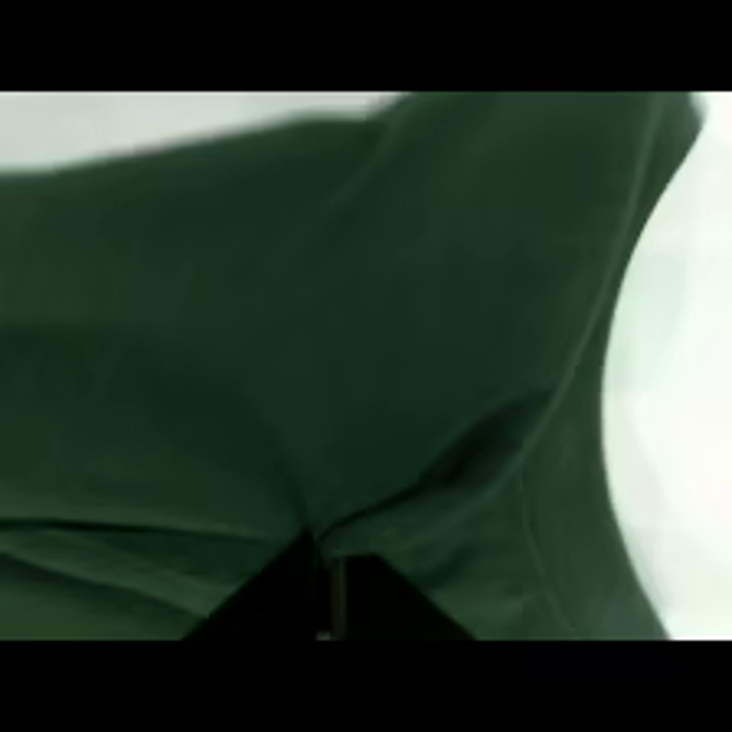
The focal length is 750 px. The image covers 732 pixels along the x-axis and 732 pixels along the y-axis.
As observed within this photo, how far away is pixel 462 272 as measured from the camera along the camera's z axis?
8.23 inches

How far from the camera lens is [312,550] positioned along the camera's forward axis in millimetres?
179

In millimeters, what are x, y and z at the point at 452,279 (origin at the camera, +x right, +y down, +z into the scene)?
(38, -36, 210)

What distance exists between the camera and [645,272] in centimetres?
19.7

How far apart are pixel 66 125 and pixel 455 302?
0.403 ft

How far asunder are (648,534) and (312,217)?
133mm

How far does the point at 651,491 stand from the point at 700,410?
2.7 cm

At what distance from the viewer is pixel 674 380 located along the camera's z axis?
203mm

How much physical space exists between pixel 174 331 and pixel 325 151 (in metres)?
0.067

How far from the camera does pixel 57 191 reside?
0.221 meters

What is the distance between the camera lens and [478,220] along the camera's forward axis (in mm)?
204

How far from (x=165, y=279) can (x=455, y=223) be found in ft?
0.278

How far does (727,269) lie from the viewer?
0.192 meters

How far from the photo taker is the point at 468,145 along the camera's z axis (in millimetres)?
197

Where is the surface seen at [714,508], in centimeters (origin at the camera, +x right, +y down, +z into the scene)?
(11.1, 2.8, 21.1)

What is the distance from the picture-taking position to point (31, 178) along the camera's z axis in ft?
0.729

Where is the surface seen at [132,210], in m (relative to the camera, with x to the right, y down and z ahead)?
(-0.054, -0.057, 0.217)
